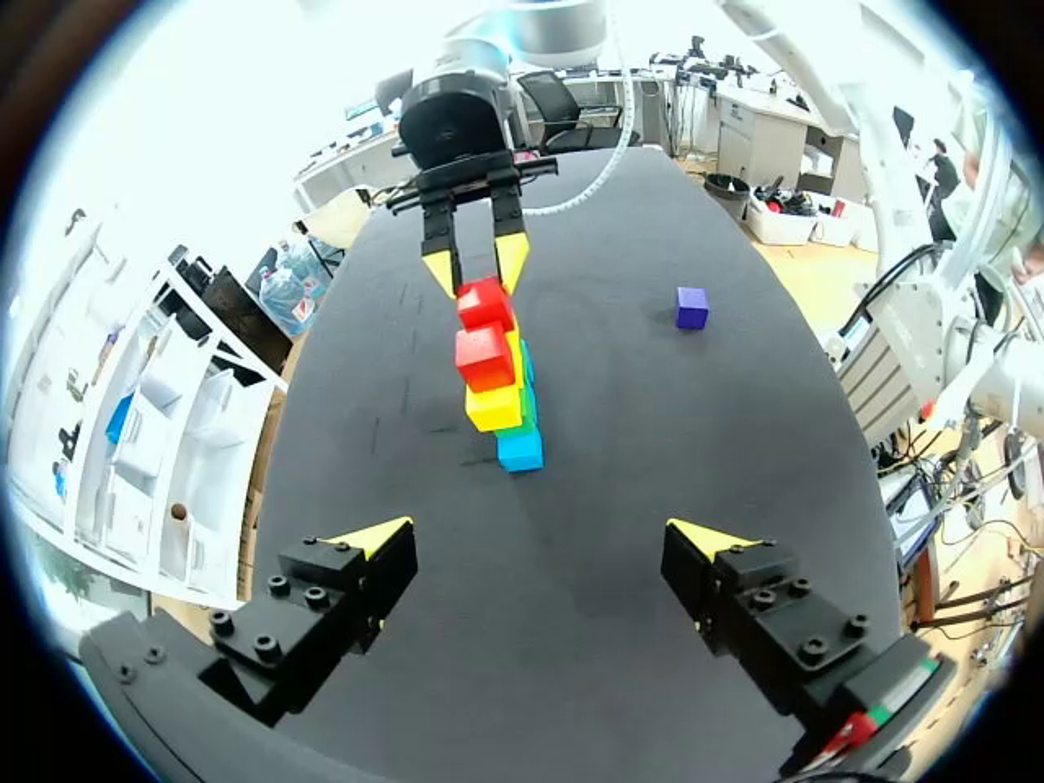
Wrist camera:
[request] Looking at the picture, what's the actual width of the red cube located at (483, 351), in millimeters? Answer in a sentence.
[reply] A grasp on the red cube located at (483, 351) requires a jaw opening of about 33 millimeters.
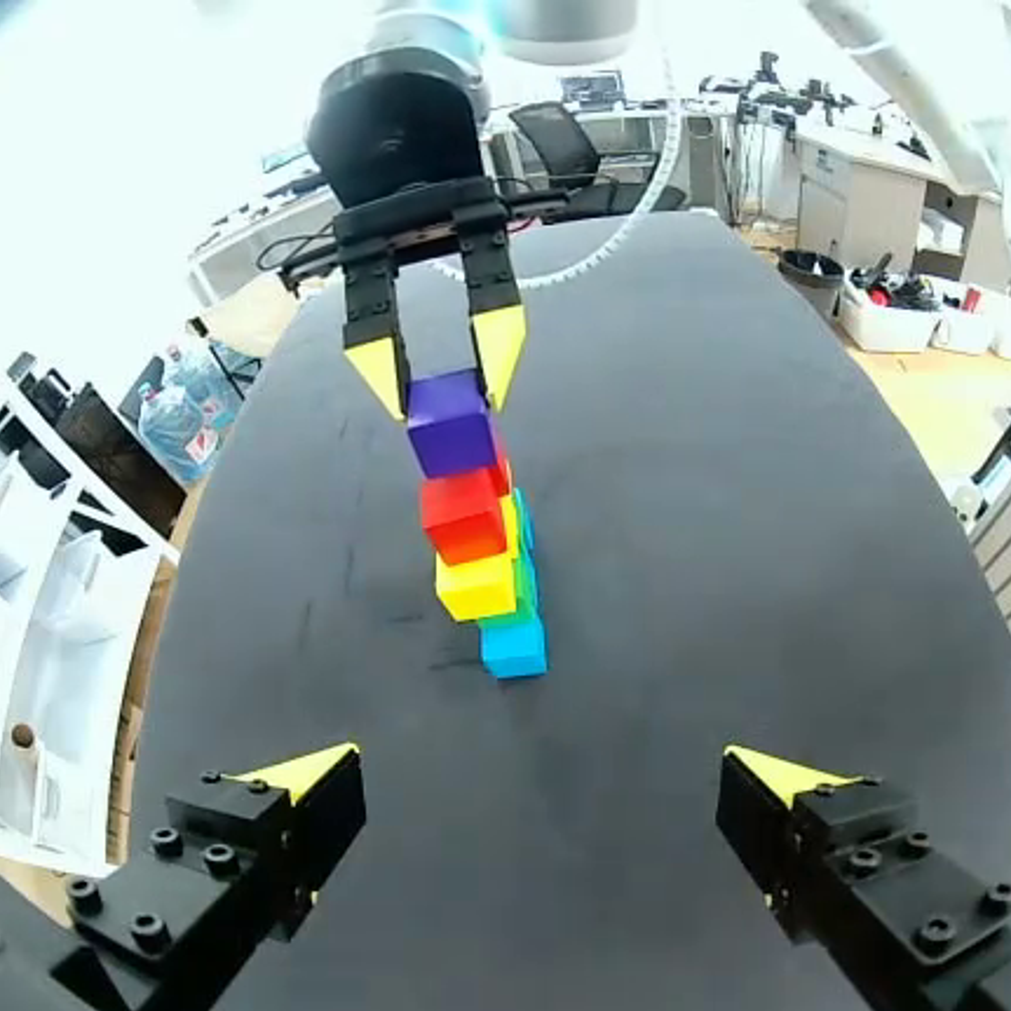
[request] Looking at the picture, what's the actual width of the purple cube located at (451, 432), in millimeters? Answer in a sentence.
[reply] A grasp on the purple cube located at (451, 432) requires a jaw opening of about 31 millimeters.
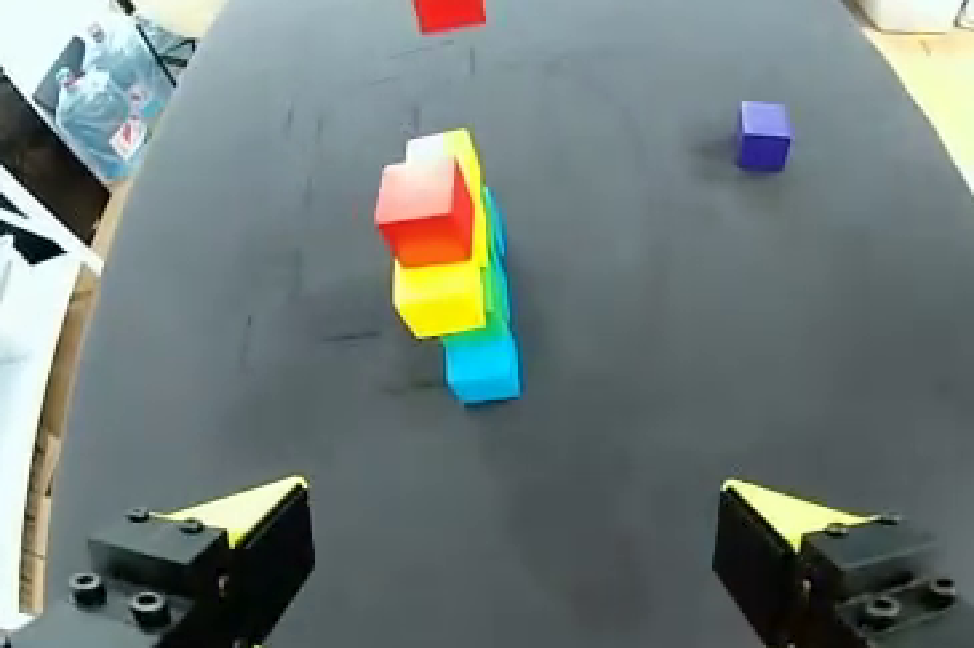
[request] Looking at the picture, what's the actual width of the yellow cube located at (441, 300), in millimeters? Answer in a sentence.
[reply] A grasp on the yellow cube located at (441, 300) requires a jaw opening of about 37 millimeters.
